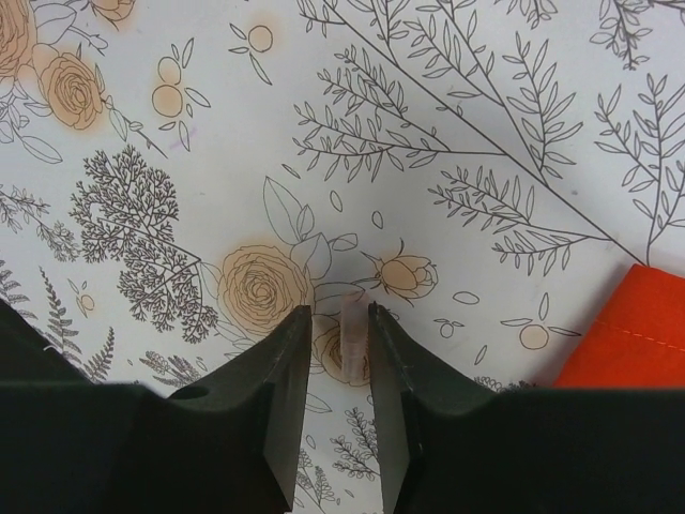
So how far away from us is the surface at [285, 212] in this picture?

~0.150 metres.

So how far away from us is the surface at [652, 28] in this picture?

~0.107 metres.

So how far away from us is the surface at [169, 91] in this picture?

~0.148 metres.

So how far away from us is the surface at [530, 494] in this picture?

~0.030 metres.

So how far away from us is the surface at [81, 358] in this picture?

~0.204 metres.

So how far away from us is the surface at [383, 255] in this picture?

~0.145 metres.

